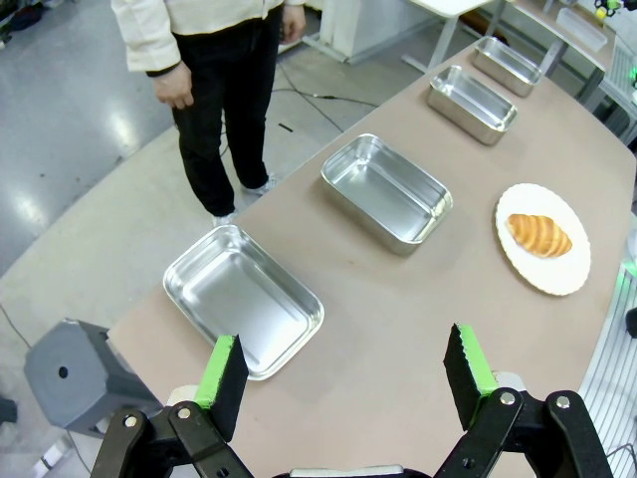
**Depth reading at the point at x=212, y=35? (in millimetres)**
About 620 millimetres from the camera.

**Depth reading at the point at x=562, y=225? (in millimetres)**
About 597 millimetres from the camera.

**Depth reading at the point at x=349, y=47? (in millimetres)**
About 1965 millimetres from the camera.

**Depth reading at the point at x=274, y=14? (in millimetres)**
About 721 millimetres from the camera.

**Depth reading at the point at x=576, y=378? (in millimetres)**
About 474 millimetres from the camera.

**Depth reading at the point at x=478, y=452? (in millimetres)**
About 76 millimetres from the camera.

**I'd like the distance from the camera to the point at x=54, y=463. (in millimetres)**
Estimated at 923 millimetres.

